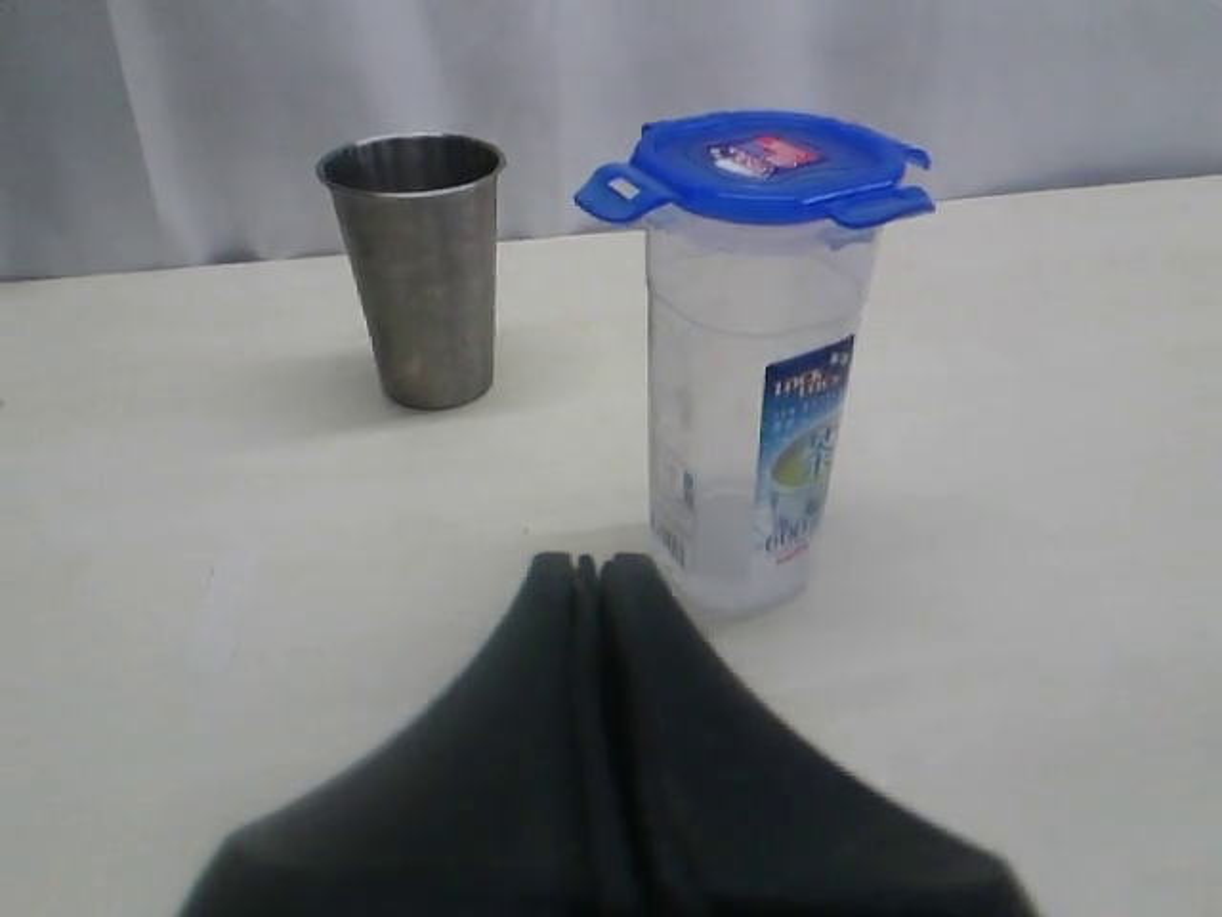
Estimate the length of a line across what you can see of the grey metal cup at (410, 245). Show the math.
Real size ~ 14.1 cm
Opposite edges: (410, 136), (410, 405)
Size in pixels = 405 - 136 = 269 px
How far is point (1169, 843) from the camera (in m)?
0.292
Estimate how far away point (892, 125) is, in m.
0.703
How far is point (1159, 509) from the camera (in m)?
0.426
